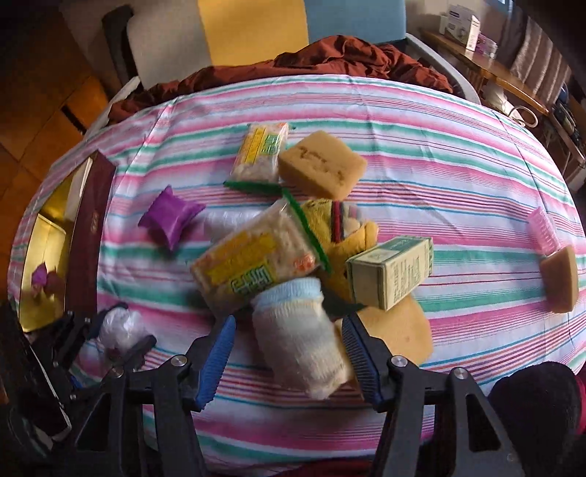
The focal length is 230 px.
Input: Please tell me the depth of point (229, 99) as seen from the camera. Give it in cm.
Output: Roughly 30 centimeters
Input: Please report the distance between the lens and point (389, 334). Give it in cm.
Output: Roughly 13 centimeters
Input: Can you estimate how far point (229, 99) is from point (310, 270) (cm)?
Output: Roughly 33 centimeters
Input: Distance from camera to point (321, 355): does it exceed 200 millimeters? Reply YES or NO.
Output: NO
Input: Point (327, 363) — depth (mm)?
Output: Roughly 115 millimeters
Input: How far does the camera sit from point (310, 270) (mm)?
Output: Roughly 141 millimeters
